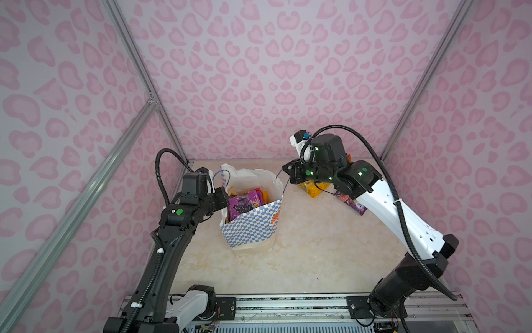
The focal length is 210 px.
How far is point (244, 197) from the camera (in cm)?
82.2
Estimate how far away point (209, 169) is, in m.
0.69
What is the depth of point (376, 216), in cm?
47.8
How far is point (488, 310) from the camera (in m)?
0.68
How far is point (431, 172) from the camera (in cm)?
92.0
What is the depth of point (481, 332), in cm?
70.4
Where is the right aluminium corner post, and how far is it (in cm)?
(465, 5), 70.0 cm
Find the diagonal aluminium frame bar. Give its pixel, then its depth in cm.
(65, 223), 53.5 cm
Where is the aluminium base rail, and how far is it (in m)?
(254, 310), 0.761 m
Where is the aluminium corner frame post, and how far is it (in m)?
(129, 40), 0.757 m
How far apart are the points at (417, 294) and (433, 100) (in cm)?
79.2
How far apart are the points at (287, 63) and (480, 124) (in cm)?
72.5
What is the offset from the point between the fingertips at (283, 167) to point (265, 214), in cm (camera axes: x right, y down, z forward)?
-6.2, 16.2, 3.3
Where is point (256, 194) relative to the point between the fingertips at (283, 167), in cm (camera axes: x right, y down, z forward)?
-9.9, 10.0, 11.5
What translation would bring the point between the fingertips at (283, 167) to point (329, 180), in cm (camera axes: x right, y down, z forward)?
10.8, 4.1, -15.3
